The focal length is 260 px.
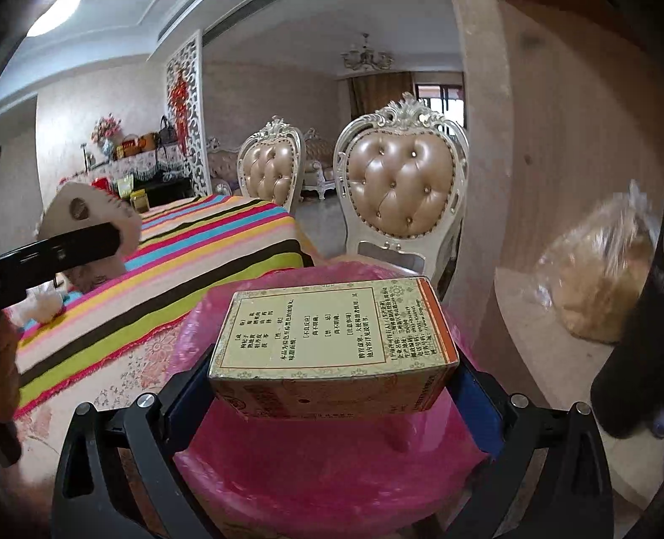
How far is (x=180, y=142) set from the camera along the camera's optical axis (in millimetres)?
2359

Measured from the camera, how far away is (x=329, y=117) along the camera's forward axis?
191.99 inches

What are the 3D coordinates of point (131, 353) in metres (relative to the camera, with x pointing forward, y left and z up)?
(0.205, 0.214, -0.088)

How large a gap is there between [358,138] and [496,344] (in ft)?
2.988

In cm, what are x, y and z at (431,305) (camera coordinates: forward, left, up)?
(10.7, -4.3, -1.5)

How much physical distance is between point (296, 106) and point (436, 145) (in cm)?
437.7

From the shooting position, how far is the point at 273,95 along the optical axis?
3632 mm

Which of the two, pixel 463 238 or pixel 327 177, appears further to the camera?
pixel 327 177

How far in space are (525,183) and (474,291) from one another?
16.2cm

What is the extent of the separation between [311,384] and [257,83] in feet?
15.179

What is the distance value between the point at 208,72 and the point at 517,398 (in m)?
4.278

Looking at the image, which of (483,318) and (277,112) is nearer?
(483,318)

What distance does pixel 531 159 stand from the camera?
0.657 feet

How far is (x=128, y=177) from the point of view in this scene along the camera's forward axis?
198.8 centimetres

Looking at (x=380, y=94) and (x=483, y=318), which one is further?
(x=380, y=94)

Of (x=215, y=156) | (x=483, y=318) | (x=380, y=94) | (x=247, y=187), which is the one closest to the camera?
(x=483, y=318)

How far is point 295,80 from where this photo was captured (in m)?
3.880

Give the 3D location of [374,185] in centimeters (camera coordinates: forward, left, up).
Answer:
(89.1, -15.4, 30.1)

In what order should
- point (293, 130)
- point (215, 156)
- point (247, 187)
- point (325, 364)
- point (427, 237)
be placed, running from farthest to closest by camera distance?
point (215, 156), point (247, 187), point (293, 130), point (427, 237), point (325, 364)

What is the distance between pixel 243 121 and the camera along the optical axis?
11.012 ft

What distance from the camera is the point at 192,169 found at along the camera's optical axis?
8.037ft

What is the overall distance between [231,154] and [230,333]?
3.834 meters

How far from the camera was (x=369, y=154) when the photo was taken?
2.900 ft
